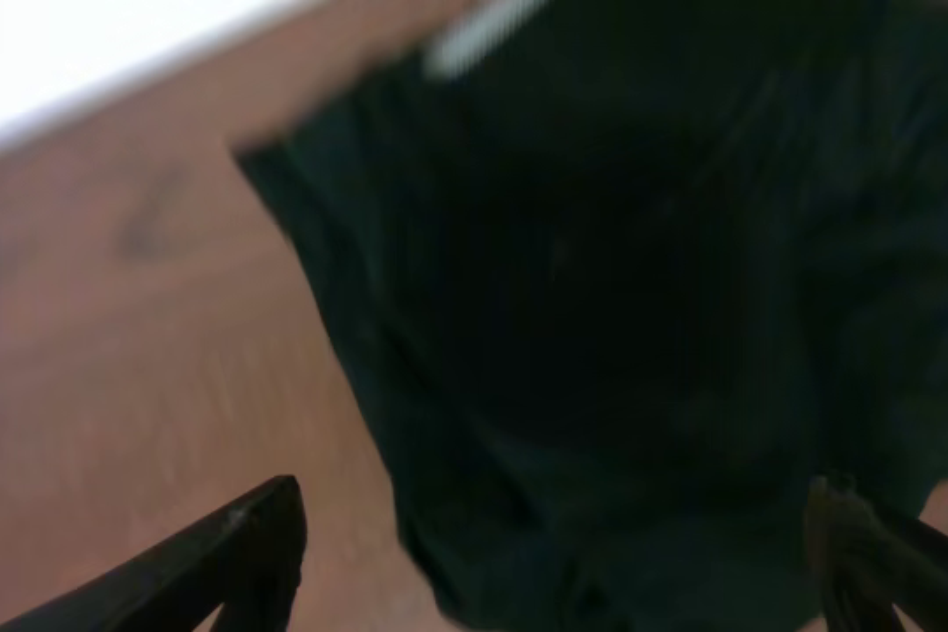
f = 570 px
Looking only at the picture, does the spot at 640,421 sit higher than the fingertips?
Yep.
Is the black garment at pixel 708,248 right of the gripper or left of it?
Right, as far as I can tell.
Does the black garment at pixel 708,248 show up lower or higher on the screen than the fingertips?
The black garment at pixel 708,248 is higher in the photo.
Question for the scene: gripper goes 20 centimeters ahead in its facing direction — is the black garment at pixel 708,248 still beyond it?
nope
